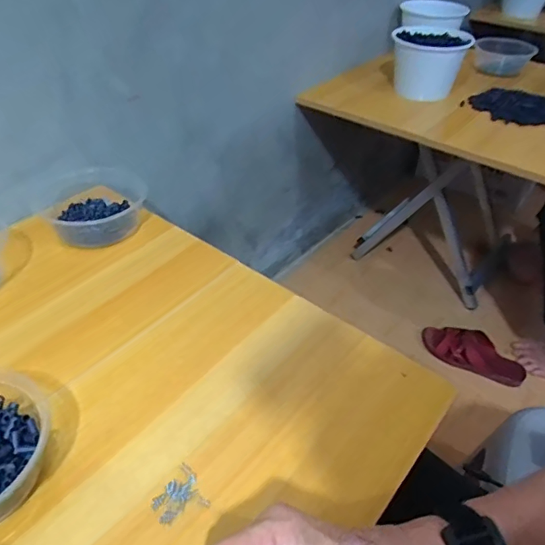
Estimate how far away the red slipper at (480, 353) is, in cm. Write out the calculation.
Edge pixels: (421, 332), (526, 371)
Physical size across the view ~ 26.6 cm
Size in pixels = sqrt((526 - 421)**2 + (371 - 332)**2) = 112 px
Focal length ~ 480 px
Distance = focal length * physical size / size in pixels = 480 * 26.6 / 112 = 114.0 cm
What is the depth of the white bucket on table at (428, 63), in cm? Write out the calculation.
Edge pixels: (392, 41), (474, 41)
Physical size across the view ~ 18.2 cm
Size in pixels = 474 - 392 = 82 px
Distance = focal length * physical size / size in pixels = 480 * 18.2 / 82 = 106.5 cm
